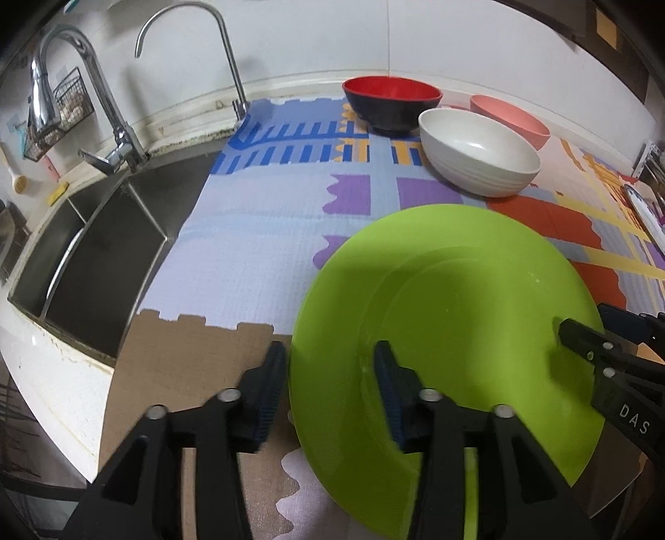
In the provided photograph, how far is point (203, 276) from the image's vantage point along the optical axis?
0.18m

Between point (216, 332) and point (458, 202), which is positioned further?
point (458, 202)

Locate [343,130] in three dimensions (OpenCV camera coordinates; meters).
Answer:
(0.014, -0.176, 0.288)

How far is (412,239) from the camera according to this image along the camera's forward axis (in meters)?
0.15

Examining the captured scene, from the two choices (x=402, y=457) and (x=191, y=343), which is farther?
(x=191, y=343)

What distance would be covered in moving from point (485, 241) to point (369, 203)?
97 mm

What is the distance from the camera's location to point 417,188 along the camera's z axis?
21.3 cm

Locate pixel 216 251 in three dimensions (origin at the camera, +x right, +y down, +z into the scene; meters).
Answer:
(-0.092, -0.015, 0.190)

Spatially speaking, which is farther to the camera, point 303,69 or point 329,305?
point 303,69

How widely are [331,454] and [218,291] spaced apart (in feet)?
0.43

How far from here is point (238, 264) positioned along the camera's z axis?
180mm

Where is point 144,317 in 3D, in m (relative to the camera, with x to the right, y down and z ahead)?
(-0.149, 0.036, 0.161)

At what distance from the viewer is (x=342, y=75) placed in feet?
1.06

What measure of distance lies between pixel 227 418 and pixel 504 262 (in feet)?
0.57

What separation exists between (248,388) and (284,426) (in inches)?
2.13

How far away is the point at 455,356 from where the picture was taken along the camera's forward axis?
0.12 meters

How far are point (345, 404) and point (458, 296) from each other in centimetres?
9.1

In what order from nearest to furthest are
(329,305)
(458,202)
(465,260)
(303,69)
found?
1. (329,305)
2. (465,260)
3. (458,202)
4. (303,69)

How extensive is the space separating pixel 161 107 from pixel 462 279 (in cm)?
57.9

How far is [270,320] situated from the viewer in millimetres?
151

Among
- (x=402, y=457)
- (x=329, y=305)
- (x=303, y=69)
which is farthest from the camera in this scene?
(x=303, y=69)

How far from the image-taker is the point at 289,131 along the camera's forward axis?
30.1 cm

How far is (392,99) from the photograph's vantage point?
0.21 m
